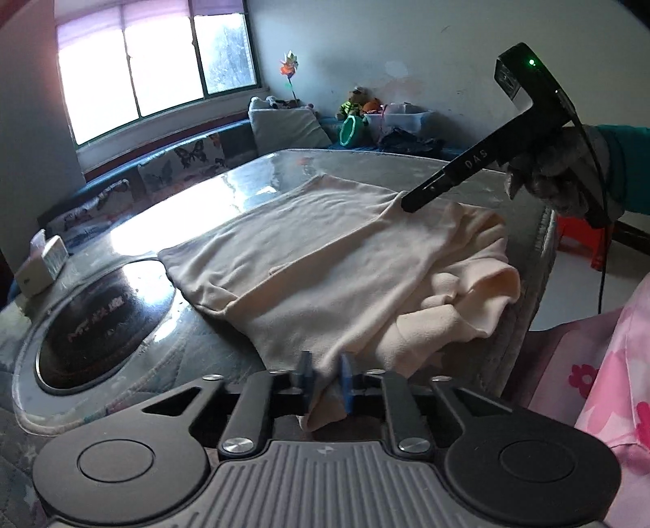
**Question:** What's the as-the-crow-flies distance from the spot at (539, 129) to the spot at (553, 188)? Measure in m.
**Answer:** 0.056

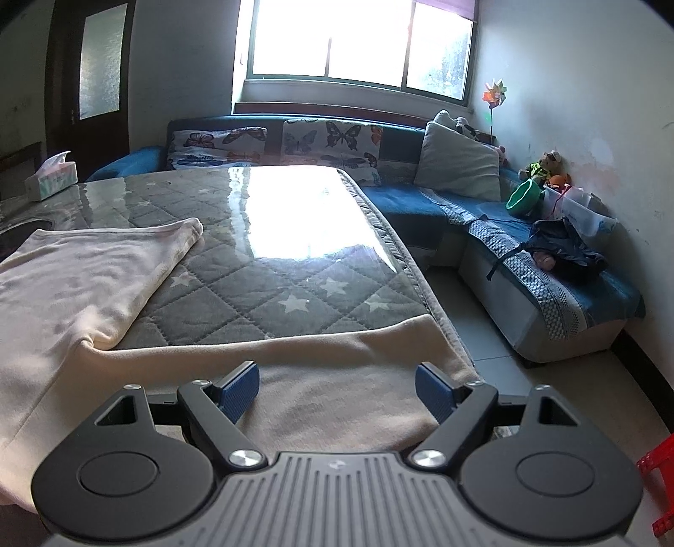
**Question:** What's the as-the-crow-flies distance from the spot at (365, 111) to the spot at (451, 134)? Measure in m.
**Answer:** 0.750

